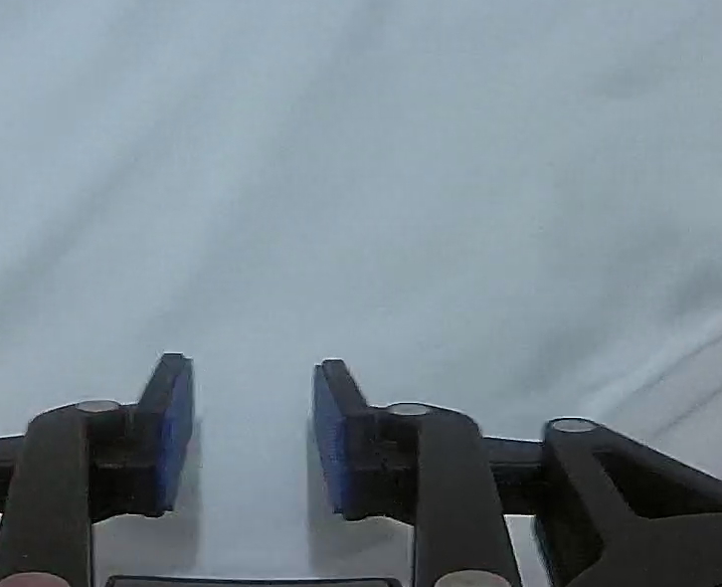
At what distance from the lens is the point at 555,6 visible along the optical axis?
0.27m

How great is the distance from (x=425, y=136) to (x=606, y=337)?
0.299 feet

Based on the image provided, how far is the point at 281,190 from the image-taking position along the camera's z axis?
0.24 m

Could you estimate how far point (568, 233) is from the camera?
0.24 meters

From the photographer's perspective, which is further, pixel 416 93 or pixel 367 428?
pixel 416 93

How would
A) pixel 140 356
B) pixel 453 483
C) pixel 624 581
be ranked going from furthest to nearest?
1. pixel 140 356
2. pixel 453 483
3. pixel 624 581

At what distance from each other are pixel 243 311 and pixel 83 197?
66 millimetres

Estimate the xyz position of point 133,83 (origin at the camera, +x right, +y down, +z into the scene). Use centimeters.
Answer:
(-8.0, -7.4, 24.7)

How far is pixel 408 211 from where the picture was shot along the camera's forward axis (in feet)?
0.79

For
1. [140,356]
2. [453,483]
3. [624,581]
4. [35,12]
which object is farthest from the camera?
[35,12]

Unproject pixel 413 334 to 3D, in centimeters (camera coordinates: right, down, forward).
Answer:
(1.6, 1.2, 22.3)

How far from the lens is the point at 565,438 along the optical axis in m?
0.10

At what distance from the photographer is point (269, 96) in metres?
0.25

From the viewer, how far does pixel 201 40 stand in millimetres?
258

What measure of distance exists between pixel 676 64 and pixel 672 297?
9.7 centimetres

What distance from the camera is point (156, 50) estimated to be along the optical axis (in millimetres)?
254

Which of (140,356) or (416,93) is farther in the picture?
(416,93)

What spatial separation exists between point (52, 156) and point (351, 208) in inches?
4.02

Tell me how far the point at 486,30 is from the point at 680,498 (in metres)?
0.22

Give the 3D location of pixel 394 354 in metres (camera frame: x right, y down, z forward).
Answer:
(0.010, 0.018, 0.220)

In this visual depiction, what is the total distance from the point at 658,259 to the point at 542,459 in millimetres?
159

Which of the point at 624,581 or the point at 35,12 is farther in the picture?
the point at 35,12

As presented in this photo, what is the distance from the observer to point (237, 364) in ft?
0.69
